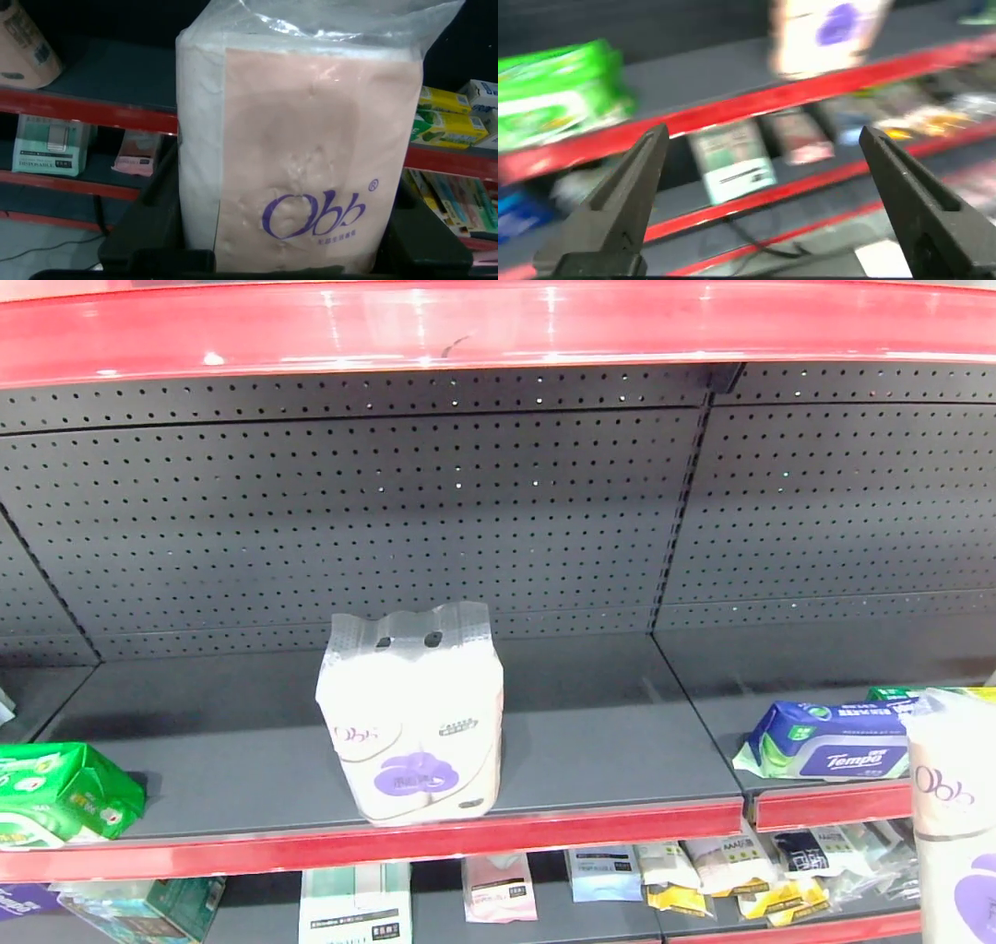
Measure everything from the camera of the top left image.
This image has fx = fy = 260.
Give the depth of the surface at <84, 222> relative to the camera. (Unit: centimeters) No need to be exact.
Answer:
Maybe 100 centimeters.
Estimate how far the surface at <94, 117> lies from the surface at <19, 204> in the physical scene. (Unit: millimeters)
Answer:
It's about 952 millimeters.
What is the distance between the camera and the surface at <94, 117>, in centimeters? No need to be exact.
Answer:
40 centimeters from the camera.
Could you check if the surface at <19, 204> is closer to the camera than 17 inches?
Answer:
No.
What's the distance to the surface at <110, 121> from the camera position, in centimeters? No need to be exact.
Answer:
Looks like 40 centimeters.
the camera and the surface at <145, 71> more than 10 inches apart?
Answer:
Yes.
